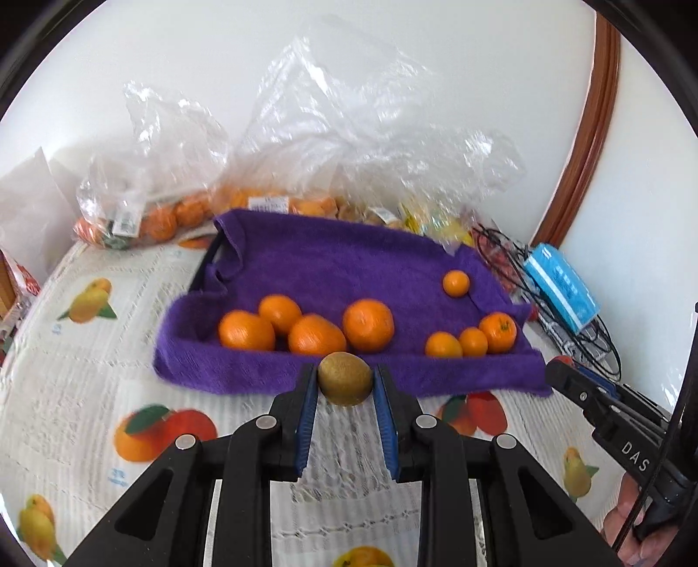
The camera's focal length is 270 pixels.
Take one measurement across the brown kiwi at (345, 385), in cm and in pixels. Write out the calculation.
Physical size ~ 2.5 cm
Endpoints: (345, 351), (345, 406)
Size in the image = 406 - 351 = 55 px
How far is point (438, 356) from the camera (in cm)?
21.2
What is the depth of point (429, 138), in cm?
22.0
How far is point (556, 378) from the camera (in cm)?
13.2
